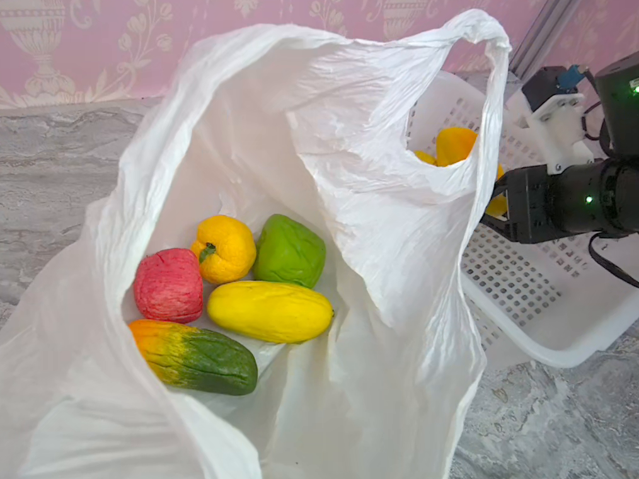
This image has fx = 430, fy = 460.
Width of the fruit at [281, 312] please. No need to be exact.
Somewhere near 50 millimetres.
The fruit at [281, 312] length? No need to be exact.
I make the fruit at [281, 312] about 113 millimetres.
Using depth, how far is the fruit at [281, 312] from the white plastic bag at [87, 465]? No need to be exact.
About 270 millimetres apart.
